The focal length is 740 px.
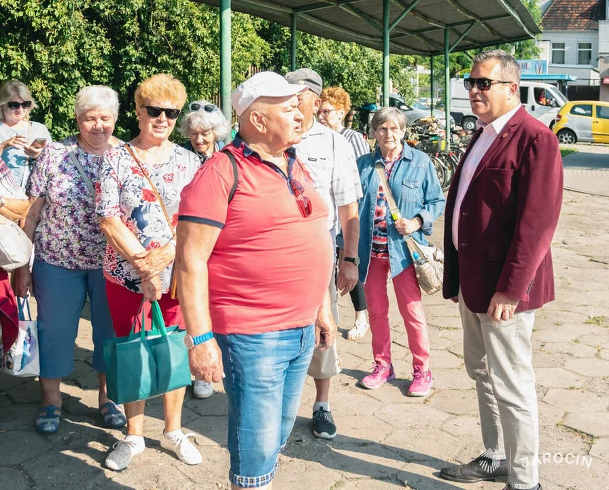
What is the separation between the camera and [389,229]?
4.69 metres

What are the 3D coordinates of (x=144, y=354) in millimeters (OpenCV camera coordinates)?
(-750, 511, 3445)

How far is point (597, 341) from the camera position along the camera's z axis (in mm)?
5676

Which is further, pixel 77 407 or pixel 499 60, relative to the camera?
pixel 77 407

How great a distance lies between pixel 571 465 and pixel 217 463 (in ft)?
5.87

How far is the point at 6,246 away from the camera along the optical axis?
12.2ft

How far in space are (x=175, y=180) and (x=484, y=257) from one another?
159 cm

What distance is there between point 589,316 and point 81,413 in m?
4.26

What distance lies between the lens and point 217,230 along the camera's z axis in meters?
2.55

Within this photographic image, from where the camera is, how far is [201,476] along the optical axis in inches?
143

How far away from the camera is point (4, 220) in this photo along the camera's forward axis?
12.4 ft

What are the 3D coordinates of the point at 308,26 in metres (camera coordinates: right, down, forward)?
(0.05, -3.11, 10.45)

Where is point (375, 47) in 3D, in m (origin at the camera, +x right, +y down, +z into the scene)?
(1.29, -3.59, 13.38)

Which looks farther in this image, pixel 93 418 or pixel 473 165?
pixel 93 418

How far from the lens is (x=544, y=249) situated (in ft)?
10.2

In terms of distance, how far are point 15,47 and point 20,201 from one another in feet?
32.4

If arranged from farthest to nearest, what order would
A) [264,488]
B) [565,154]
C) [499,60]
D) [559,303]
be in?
[565,154] > [559,303] > [499,60] > [264,488]

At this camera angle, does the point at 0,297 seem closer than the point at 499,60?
No

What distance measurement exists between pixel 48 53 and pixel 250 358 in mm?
11722

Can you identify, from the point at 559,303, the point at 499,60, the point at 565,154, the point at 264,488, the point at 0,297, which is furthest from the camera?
the point at 565,154

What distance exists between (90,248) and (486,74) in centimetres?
225

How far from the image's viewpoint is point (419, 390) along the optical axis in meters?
4.64

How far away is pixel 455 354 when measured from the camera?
5434mm
